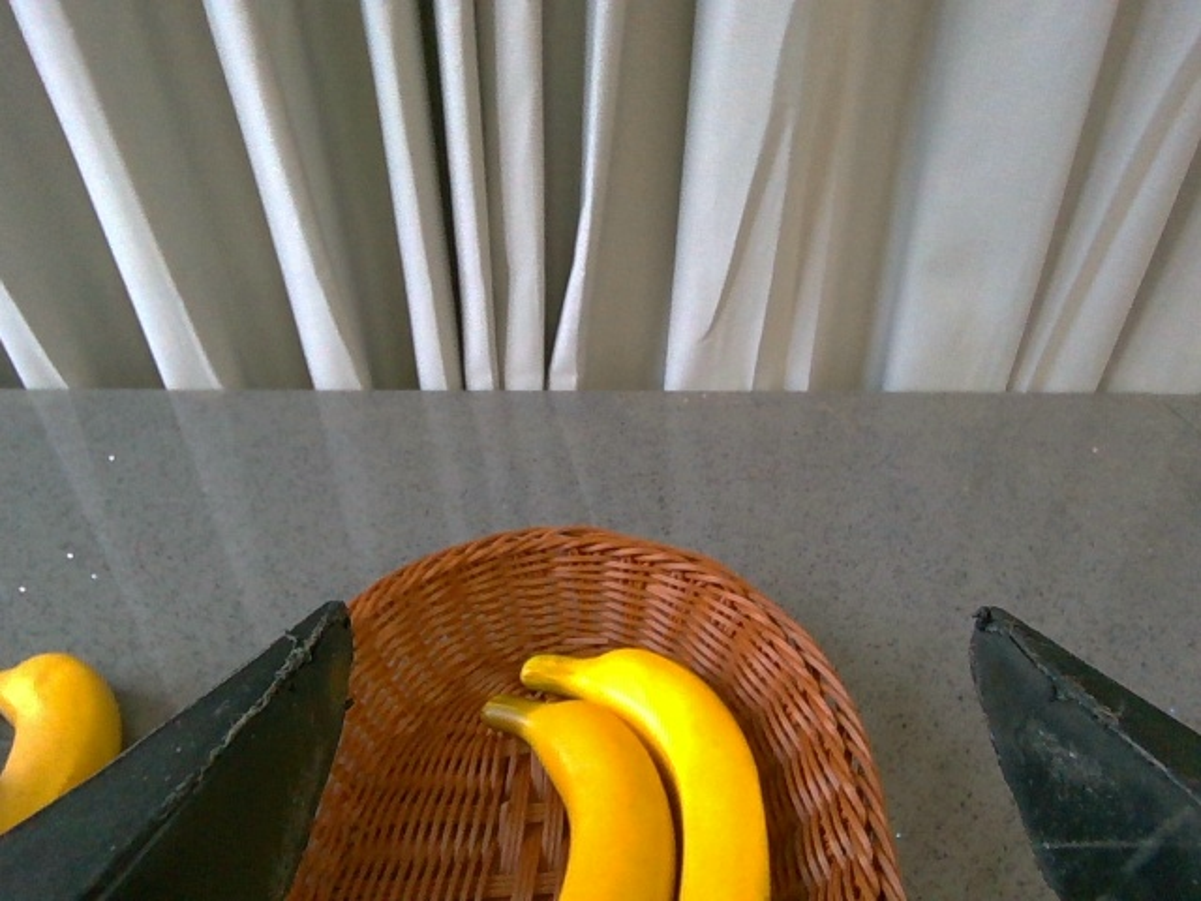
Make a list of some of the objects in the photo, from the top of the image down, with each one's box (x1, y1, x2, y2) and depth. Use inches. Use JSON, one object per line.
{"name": "white curtain", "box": [0, 0, 1201, 392], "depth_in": 23.2}
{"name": "brown wicker basket", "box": [291, 527, 903, 901], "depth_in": 12.4}
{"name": "yellow banana", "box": [522, 648, 769, 901], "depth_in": 11.4}
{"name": "yellow banana", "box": [0, 653, 120, 833], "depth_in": 12.8}
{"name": "yellow banana", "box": [482, 695, 676, 901], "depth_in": 10.7}

